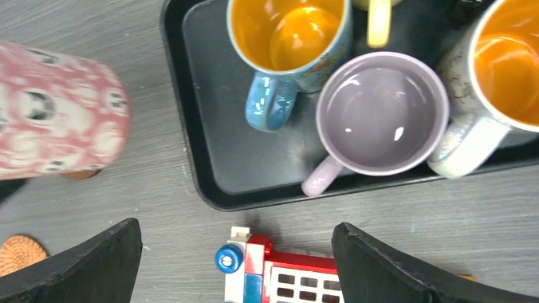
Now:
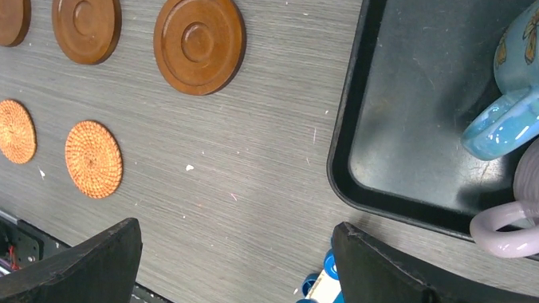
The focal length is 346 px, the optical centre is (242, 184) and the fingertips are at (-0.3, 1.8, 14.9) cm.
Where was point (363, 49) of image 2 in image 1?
[184, 94]
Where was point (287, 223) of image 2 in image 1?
[195, 251]
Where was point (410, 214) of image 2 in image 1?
[269, 197]
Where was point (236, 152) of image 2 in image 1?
[135, 210]
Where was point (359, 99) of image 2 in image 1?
[199, 129]
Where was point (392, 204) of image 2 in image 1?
[258, 197]
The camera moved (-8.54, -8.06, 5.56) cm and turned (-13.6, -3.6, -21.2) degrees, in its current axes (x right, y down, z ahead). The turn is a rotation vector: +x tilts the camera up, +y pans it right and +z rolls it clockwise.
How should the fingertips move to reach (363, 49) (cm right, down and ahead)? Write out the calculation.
In image 1: (184, 94)
Lens distortion: small
Without the rotation = (184, 94) rotated by (13.6, 3.6, 21.2) degrees = (257, -12)
Shift in x = 257 - 363 = -106 px
Pixels from centre = 257 - 242 = 15 px
Depth = (focal length · move right - pixels from centre · move ahead) / shift = (346 · (-8.54) - 15 · 5.56) / (-106) = (-2954.84 - 83.4) / (-106) = -3038.24 / (-106) = 28.7 cm
Right of the camera = (x - centre x) · depth / focal length = (363 - 242) · 28.7 / 346 = 10.0 cm
Down from the camera = (y - centre y) · depth / focal length = (49 - 184) · 28.7 / 346 = -11.2 cm
From the fingertips = (right, down, depth) - fingertips = (10.0, -11.2, 28.7) - (-0.3, 1.8, 14.9) = (10.3, -13.0, 13.8) cm
Between the fingers? no
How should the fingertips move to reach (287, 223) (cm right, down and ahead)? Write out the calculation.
In image 1: (195, 251)
Lens distortion: small
Without the rotation = (195, 251) rotated by (13.6, 3.6, 21.2) degrees = (211, 153)
Shift in x = 211 - 287 = -76 px
Pixels from centre = 211 - 242 = -31 px
Depth = (focal length · move right - pixels from centre · move ahead) / shift = (346 · (-8.54) - (-31) · 5.56) / (-76) = (-2954.84 - (-172.36)) / (-76) = -2782.48 / (-76) = 36.6 cm
Right of the camera = (x - centre x) · depth / focal length = (287 - 242) · 36.6 / 346 = 4.8 cm
Down from the camera = (y - centre y) · depth / focal length = (223 - 184) · 36.6 / 346 = 4.1 cm
From the fingertips = (right, down, depth) - fingertips = (4.8, 4.1, 36.6) - (-0.3, 1.8, 14.9) = (5.1, 2.3, 21.7) cm
Between the fingers? no
